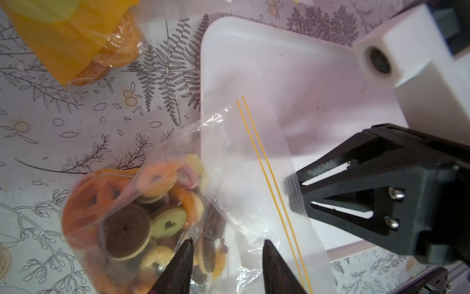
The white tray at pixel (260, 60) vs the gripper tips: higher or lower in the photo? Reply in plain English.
The white tray at pixel (260, 60) is higher in the photo.

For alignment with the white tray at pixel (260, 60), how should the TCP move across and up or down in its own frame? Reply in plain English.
Adjust 34 mm right and 91 mm up.

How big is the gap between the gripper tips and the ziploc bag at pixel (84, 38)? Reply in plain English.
Around 156 mm to the ziploc bag at pixel (84, 38).

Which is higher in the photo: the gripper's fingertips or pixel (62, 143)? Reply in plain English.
In the photo, pixel (62, 143) appears higher than the gripper's fingertips.

